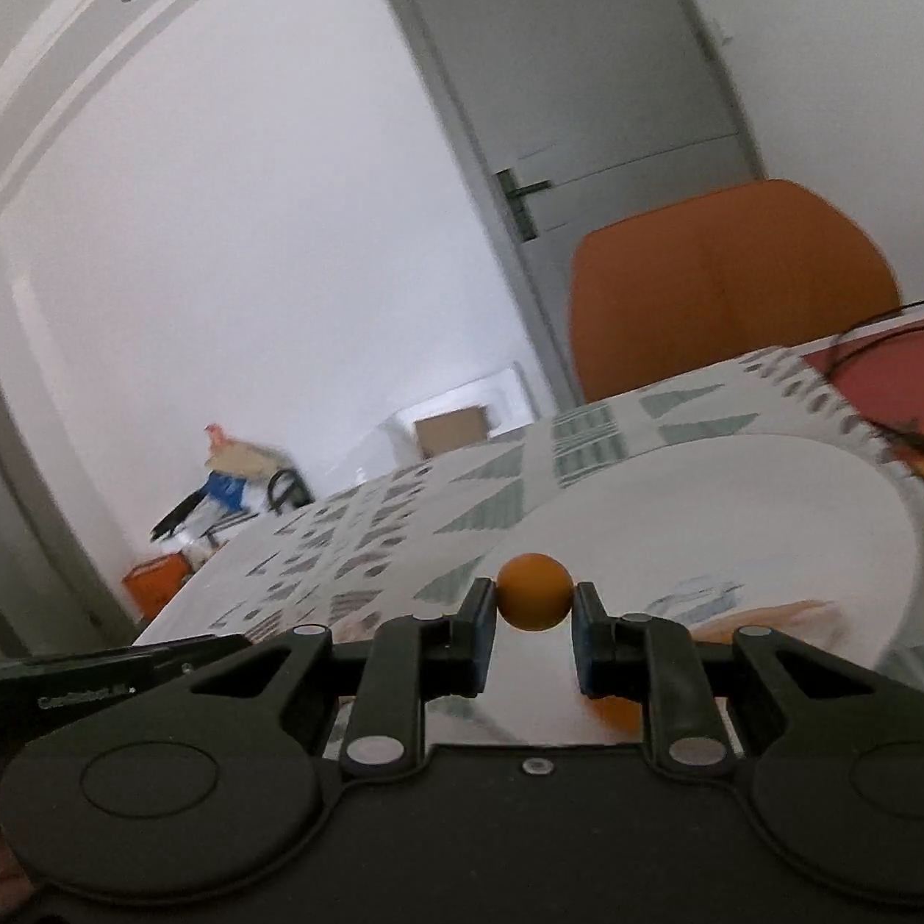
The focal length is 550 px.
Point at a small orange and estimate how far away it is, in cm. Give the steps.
Location: (536, 587)
Edge pixels: (535, 553), (535, 631)
Size in the image = 631 - 553 = 78 px
Real size ≈ 1.9 cm
Depth = focal length * real size / size in the image = 550 * 1.9 / 78 = 13.4 cm
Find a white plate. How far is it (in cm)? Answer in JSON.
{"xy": [715, 528], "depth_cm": 27.7}
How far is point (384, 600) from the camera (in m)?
0.347
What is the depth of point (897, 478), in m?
0.234
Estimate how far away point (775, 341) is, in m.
0.716
